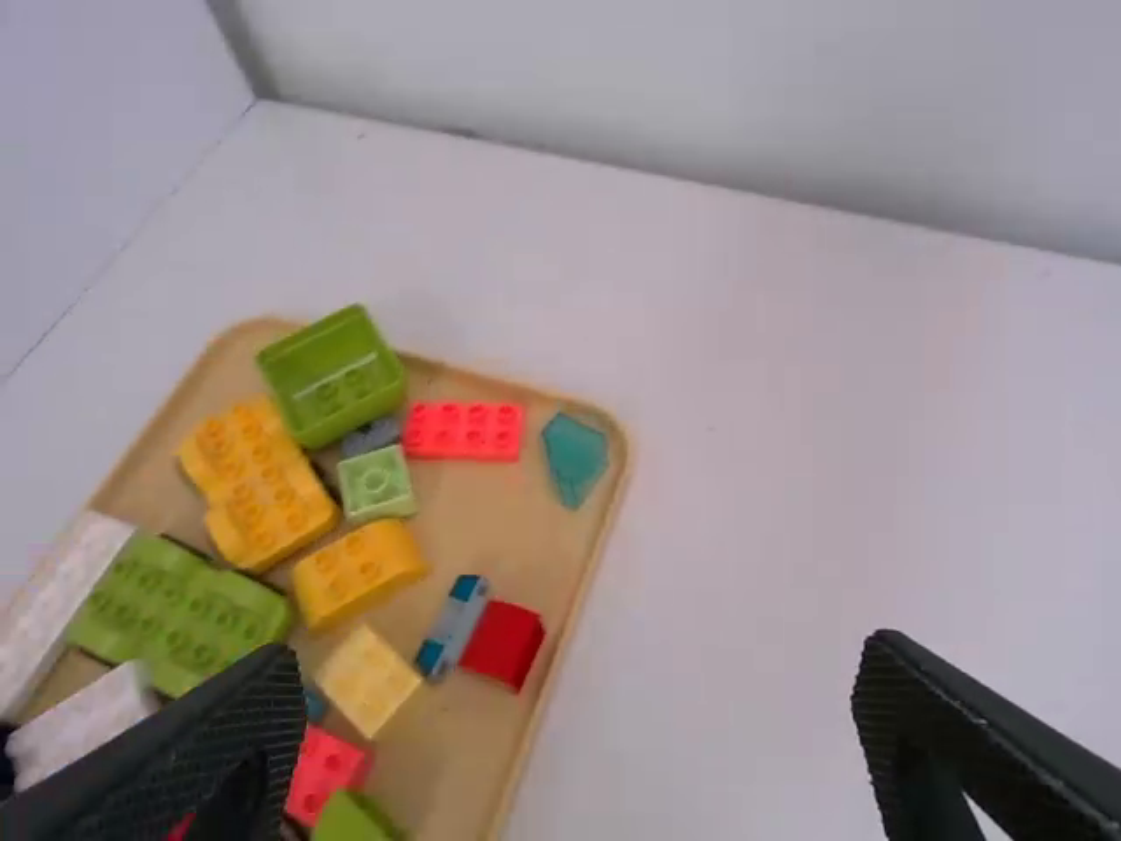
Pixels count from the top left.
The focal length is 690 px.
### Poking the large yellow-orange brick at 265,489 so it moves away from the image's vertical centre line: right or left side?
Right

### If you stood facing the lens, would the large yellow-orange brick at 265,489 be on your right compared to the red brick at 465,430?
Yes

